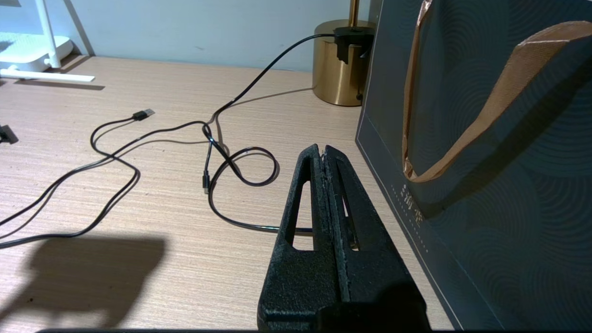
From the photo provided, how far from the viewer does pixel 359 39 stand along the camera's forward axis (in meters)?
0.448

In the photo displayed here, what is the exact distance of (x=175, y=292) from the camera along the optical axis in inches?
11.18

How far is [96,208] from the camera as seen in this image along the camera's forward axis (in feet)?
1.175

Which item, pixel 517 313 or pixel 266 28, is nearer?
pixel 517 313

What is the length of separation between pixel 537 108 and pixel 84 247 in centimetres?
40.0

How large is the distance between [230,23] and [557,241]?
57.3cm

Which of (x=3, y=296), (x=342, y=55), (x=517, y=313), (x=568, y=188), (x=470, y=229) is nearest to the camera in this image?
(x=568, y=188)

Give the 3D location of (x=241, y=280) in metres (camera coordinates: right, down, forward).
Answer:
(-0.051, 0.109, 0.294)

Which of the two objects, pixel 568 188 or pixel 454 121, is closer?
pixel 568 188

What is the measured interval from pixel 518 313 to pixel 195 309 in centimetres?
24.7

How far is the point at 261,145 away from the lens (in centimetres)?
44.5

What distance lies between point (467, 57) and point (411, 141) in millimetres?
95

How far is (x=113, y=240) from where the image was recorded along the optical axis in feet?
1.070

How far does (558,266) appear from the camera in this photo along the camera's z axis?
0.549ft

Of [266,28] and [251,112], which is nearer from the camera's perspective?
[251,112]

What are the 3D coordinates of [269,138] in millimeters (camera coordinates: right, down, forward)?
(-38, -41, 458)

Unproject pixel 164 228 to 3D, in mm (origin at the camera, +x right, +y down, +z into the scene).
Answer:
(-143, 67, 339)

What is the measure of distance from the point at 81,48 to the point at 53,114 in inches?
9.05

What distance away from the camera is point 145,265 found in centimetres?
30.5

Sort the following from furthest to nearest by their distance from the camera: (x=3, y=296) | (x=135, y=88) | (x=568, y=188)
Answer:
(x=135, y=88), (x=3, y=296), (x=568, y=188)

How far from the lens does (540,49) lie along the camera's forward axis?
0.431ft

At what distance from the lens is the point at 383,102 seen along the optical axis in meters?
0.348

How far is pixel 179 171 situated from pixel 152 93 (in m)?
0.219
